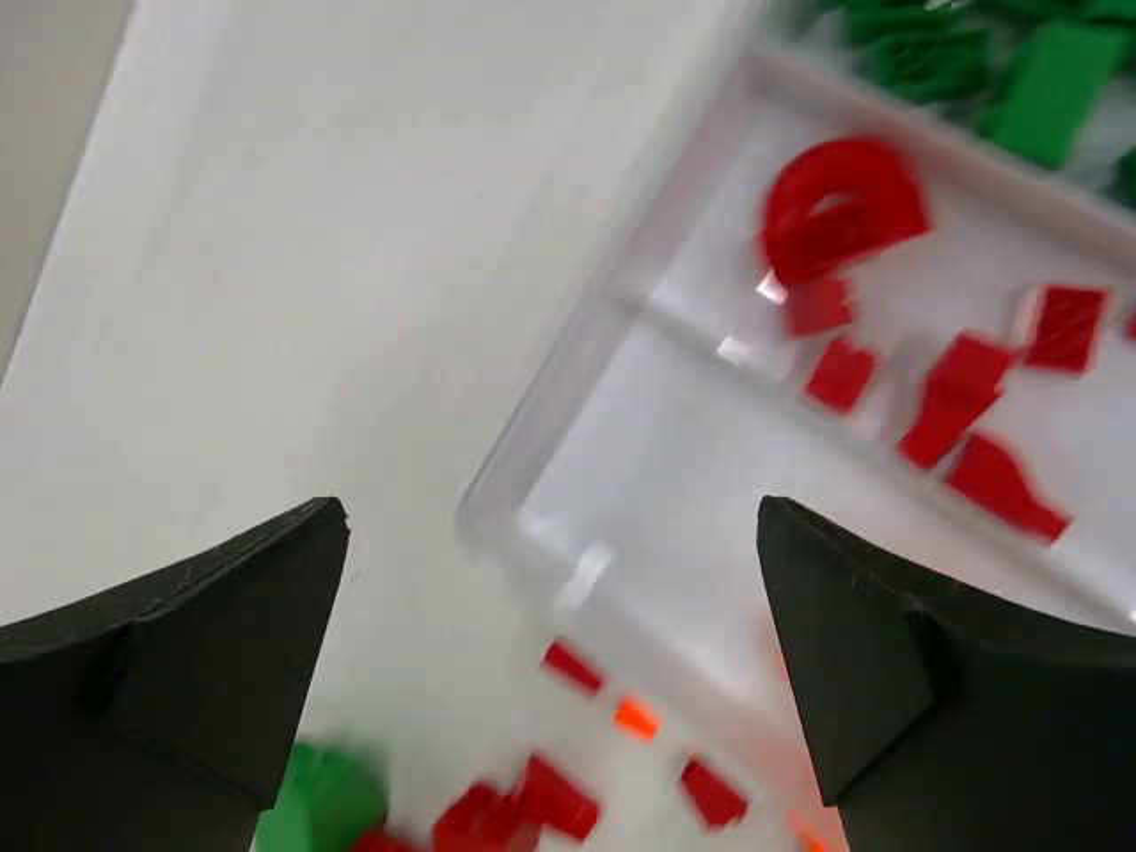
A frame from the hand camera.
End to end, the small red plastic bricks spans about 3.9 cm.
The real width of the small red plastic bricks is roughly 1.7 cm.
